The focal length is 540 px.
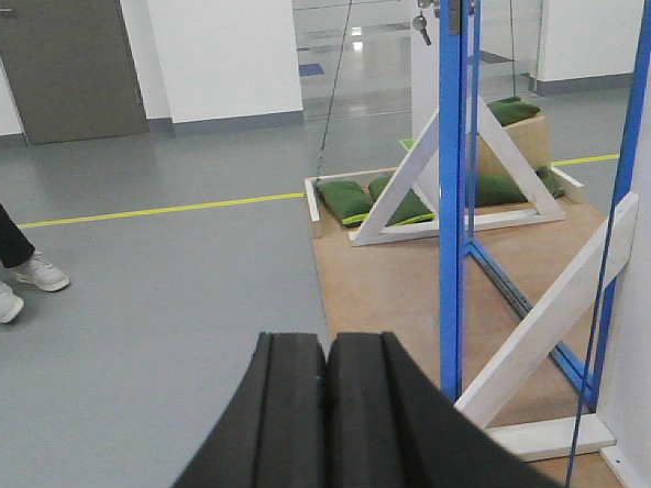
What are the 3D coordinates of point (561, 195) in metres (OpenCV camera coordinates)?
(1.055, -0.220, 2.445)

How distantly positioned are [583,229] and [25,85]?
400.6cm

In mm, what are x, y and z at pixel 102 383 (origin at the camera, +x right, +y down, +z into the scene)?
(-653, 408, 1622)

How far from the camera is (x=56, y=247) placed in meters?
2.520

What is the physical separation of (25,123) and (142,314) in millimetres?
3117

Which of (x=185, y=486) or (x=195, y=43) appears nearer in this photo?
(x=185, y=486)

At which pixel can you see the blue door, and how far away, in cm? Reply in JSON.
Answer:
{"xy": [449, 202], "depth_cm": 106.6}

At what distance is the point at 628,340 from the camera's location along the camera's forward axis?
3.560ft

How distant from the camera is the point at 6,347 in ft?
6.012

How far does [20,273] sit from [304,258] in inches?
43.78

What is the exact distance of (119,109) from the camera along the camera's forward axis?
13.948 feet

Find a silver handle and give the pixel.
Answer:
(425,0)

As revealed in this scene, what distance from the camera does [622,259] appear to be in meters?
1.041

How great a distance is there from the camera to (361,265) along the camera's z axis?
81.32 inches

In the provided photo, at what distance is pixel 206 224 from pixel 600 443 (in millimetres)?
1893

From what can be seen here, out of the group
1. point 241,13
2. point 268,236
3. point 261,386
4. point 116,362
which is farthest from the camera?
point 241,13

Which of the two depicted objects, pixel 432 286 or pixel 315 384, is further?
pixel 432 286

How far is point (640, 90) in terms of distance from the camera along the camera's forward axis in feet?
2.976

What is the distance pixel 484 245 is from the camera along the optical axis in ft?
6.924
